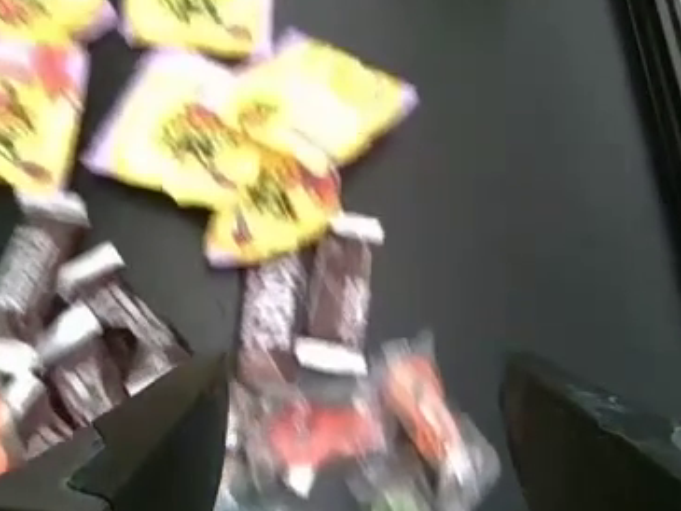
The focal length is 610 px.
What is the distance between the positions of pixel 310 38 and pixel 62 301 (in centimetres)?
19.0

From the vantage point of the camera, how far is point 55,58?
27.1 cm

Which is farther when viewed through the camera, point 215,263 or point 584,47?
point 584,47

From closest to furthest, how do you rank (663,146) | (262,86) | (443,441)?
(443,441) → (262,86) → (663,146)

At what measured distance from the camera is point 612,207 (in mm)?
348

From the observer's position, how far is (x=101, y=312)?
0.243m

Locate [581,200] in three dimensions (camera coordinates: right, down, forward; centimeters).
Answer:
(13.2, -3.0, 34.3)

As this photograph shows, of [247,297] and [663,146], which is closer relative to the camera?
[247,297]

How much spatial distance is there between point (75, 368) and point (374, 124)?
17.2 cm

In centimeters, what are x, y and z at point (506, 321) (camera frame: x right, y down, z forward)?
(8.1, 3.3, 30.4)

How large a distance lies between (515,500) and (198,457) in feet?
0.752

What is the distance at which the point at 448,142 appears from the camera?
333mm

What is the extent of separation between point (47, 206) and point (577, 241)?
0.264 metres

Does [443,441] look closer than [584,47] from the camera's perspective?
Yes

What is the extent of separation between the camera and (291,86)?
0.295 m

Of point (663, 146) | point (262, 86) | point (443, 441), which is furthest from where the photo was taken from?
point (663, 146)

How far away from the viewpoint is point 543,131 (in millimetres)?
354

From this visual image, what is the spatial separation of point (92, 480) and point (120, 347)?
0.632ft

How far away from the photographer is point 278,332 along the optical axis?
263 millimetres

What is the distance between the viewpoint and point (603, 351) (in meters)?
0.313

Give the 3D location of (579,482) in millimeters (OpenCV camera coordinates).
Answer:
(31, 30, 80)

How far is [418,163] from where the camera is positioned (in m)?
0.323
